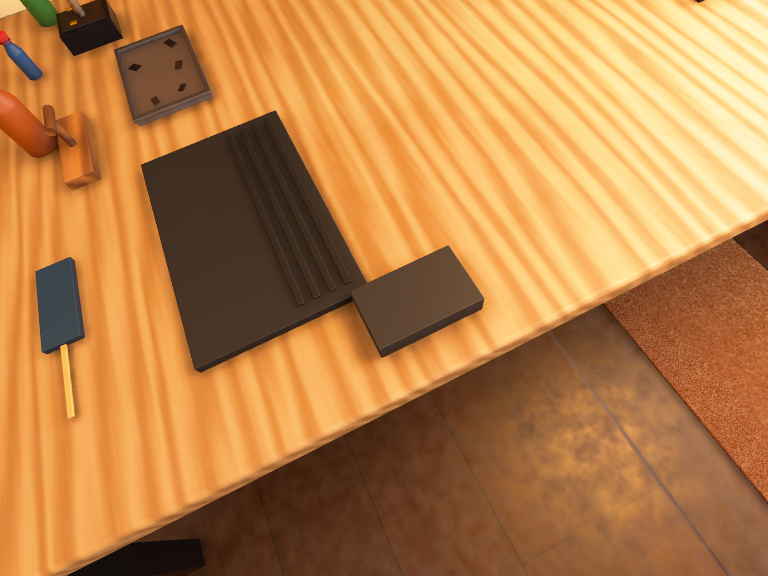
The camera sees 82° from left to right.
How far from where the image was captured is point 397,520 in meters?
1.172

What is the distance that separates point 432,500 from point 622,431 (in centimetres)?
55.6

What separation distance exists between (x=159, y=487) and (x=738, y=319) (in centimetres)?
154.2

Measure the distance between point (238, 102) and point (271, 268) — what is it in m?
0.429

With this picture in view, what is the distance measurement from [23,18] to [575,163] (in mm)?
1407

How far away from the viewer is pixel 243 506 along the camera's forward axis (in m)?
1.228

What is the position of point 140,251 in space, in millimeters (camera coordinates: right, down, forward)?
(-410, -61, 743)

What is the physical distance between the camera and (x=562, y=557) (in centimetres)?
109.6

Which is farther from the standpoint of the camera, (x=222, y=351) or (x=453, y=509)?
(x=453, y=509)

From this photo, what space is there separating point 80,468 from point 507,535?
0.984 m

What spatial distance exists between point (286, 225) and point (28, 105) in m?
0.739

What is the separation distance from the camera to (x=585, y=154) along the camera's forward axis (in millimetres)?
740

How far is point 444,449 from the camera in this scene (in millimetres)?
1242

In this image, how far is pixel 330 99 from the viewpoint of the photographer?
2.861ft

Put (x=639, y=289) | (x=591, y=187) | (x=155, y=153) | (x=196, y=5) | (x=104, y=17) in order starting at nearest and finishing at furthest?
(x=591, y=187) < (x=155, y=153) < (x=104, y=17) < (x=196, y=5) < (x=639, y=289)

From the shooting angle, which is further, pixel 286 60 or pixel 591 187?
pixel 286 60

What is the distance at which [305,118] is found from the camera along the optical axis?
2.801ft

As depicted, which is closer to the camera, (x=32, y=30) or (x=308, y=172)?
(x=308, y=172)

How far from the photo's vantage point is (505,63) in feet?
2.846

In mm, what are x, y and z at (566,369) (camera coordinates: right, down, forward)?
(542, 242, 1311)

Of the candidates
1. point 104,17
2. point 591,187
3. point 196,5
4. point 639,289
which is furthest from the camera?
point 639,289

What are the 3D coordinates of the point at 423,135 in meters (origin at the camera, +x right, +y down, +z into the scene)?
(0.072, -0.276, 0.800)

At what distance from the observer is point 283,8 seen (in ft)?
3.411
